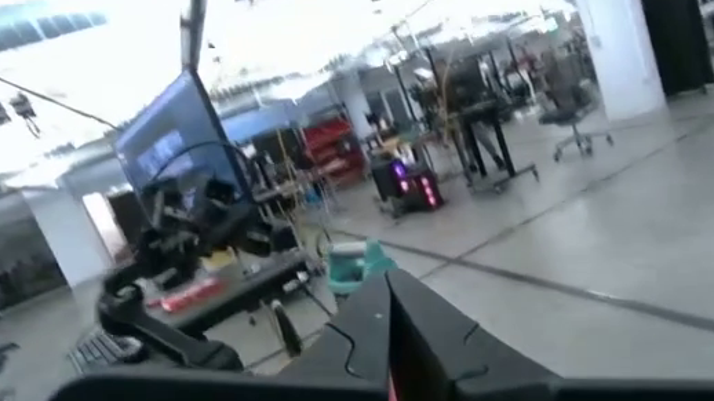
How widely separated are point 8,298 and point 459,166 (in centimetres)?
578.0

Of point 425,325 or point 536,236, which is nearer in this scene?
point 425,325

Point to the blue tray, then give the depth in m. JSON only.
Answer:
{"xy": [341, 273], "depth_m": 0.749}

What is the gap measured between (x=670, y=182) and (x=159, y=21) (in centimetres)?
440.3

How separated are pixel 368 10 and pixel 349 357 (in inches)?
225.42

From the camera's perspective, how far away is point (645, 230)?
290.2 cm

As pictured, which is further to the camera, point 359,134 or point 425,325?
point 359,134

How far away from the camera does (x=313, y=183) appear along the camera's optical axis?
557.5 cm

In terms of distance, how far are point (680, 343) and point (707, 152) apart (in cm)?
279.4

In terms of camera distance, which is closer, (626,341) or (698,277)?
(626,341)

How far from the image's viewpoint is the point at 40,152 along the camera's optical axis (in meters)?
4.728

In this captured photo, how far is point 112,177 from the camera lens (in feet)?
17.639

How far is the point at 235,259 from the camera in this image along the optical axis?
1443mm

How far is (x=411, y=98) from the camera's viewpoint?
18.399ft

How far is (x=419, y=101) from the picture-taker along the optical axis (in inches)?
218.65

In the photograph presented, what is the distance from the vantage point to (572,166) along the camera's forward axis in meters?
4.957

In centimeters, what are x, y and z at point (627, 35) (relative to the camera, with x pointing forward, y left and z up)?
(530.0, -315.5, 192.7)

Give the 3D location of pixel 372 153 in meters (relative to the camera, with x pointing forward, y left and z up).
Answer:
(5.675, -0.196, 0.589)
